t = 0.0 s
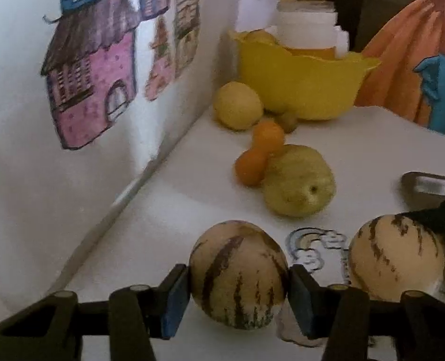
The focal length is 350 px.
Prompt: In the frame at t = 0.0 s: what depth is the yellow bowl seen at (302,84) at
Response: Around 404 mm

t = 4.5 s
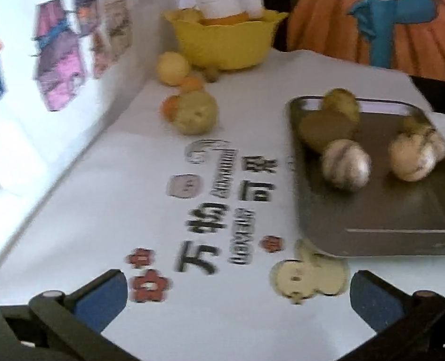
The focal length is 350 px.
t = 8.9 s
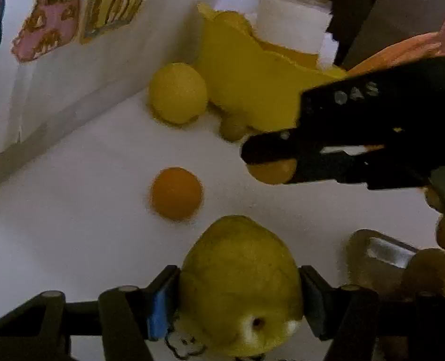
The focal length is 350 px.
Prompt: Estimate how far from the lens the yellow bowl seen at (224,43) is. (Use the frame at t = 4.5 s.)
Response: Around 540 mm

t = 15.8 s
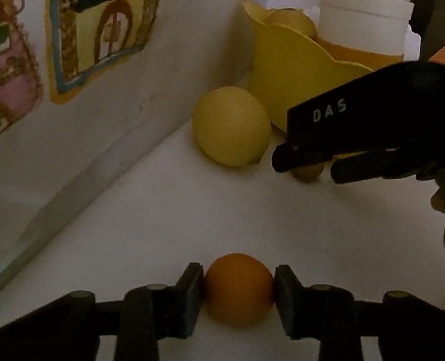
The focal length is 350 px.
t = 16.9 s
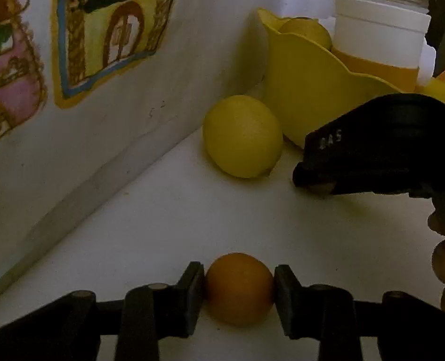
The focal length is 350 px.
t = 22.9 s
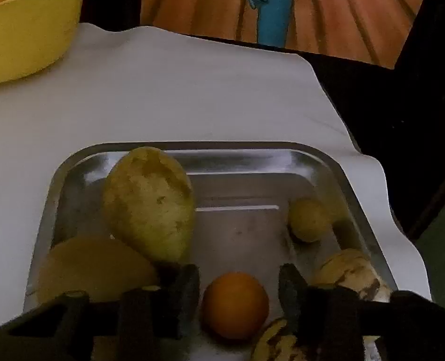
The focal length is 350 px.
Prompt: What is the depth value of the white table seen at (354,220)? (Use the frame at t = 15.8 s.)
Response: Around 239 mm

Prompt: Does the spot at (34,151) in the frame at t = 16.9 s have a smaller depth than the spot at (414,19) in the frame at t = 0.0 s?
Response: Yes

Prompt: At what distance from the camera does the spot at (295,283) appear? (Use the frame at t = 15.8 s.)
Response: Around 118 mm

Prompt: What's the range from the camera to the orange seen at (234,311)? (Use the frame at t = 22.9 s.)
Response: Around 154 mm

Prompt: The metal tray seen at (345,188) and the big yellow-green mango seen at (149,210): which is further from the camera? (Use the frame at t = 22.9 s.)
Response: The metal tray

